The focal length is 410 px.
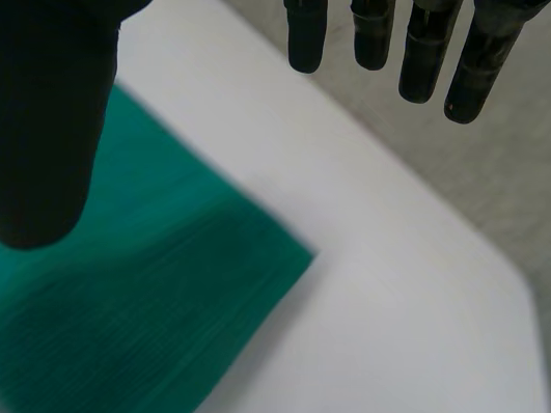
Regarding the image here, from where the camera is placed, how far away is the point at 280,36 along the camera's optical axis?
0.597m

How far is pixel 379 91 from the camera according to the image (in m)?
0.567

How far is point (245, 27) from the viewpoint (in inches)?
23.56

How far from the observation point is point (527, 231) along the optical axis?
554mm

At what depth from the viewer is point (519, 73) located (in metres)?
0.486

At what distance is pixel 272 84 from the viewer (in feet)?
1.754

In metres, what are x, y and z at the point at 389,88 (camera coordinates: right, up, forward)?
(0.158, 0.162, 0.560)

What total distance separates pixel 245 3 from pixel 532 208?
49.7cm

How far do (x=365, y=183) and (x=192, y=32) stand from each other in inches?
11.23

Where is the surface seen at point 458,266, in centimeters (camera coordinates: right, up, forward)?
(21.8, -7.1, 47.8)

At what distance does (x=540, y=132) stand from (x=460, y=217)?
15.1 cm

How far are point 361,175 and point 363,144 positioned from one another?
0.066m

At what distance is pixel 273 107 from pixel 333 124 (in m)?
0.094

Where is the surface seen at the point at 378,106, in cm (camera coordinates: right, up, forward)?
(14.6, 14.2, 57.6)

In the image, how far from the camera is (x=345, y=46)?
22.17 inches

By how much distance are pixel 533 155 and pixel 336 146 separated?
0.257 m

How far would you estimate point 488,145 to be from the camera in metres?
0.533

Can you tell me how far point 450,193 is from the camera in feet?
1.900
